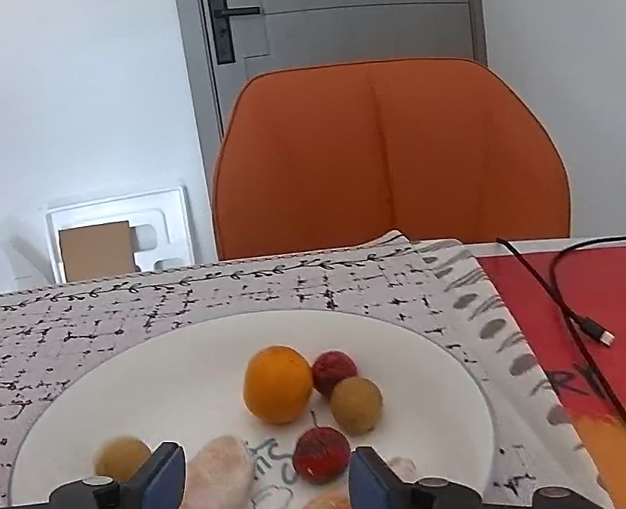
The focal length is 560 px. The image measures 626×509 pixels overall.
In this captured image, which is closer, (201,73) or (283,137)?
(283,137)

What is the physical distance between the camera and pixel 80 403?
25.7cm

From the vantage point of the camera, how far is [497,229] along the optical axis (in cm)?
74.1

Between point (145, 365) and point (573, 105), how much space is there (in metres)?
1.168

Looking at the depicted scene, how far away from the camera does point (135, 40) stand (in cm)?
153.7

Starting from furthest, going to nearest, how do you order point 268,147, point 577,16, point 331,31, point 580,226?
point 331,31
point 580,226
point 577,16
point 268,147

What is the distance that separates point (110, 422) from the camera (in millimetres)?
260

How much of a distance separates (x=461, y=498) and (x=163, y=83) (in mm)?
1670

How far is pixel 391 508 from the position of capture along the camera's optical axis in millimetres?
91

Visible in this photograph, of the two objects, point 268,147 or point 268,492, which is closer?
point 268,492

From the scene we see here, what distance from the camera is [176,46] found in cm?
155.5

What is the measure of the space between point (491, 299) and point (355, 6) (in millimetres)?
1405

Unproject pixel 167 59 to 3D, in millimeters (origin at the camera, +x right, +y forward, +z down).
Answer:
(-418, 1567, -589)

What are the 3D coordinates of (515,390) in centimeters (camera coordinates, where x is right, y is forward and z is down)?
(10.7, 27.5, 6.8)

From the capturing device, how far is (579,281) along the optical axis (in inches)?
16.24

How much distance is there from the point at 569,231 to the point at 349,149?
32.0 cm

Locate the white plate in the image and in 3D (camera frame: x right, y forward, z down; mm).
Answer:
[436, 368], at (59, 257, 52)

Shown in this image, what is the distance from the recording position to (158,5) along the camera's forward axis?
150.5cm
